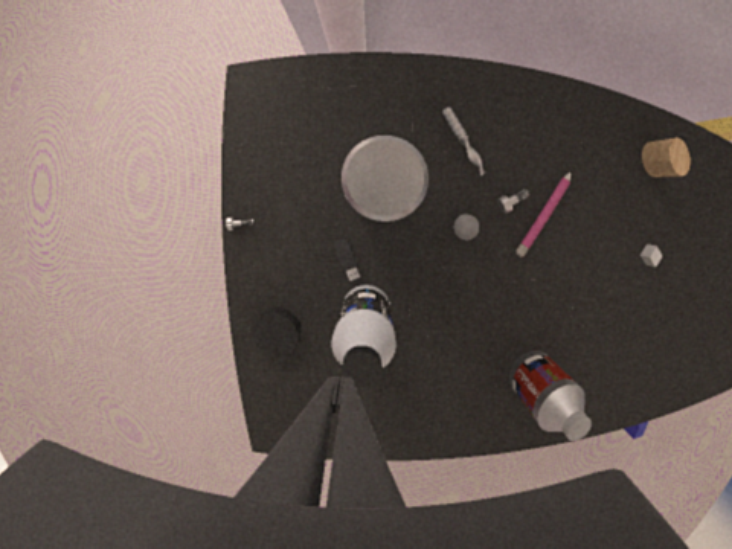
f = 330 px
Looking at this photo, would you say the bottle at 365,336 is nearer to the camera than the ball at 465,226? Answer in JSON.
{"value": true}

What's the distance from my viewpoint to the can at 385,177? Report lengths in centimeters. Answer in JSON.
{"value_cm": 23.7}

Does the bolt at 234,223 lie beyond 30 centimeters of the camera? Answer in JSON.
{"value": true}

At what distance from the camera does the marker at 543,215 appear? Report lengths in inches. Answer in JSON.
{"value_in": 13.7}

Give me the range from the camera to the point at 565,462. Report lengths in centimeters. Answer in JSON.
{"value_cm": 141.1}

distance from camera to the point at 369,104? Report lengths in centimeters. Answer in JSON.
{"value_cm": 33.8}

